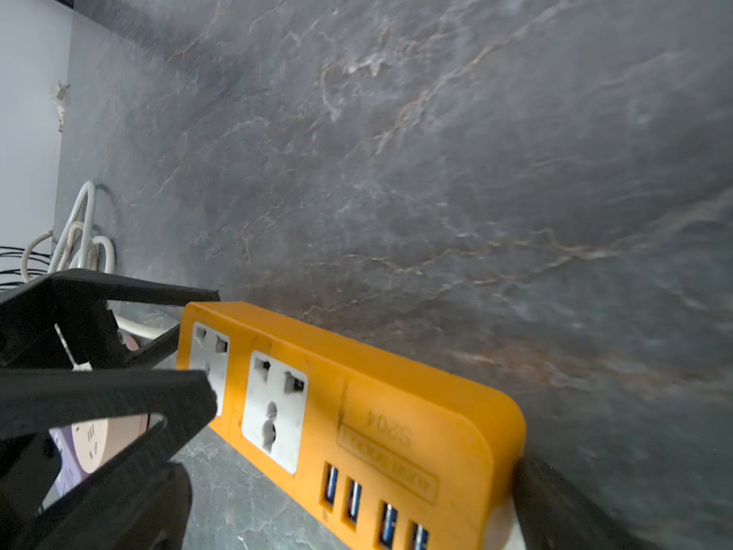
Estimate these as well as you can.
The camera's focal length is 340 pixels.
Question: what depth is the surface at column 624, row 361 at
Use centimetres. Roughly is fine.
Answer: It's roughly 9 cm from the lens.

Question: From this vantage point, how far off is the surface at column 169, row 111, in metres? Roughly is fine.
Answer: 0.27 m or so.

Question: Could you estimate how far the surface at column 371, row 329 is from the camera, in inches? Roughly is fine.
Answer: It's 5 in away.

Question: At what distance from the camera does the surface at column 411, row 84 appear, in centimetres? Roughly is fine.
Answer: 13 cm from the camera.

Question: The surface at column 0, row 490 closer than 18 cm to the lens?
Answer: yes

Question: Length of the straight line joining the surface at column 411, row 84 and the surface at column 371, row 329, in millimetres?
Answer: About 91 mm apart.

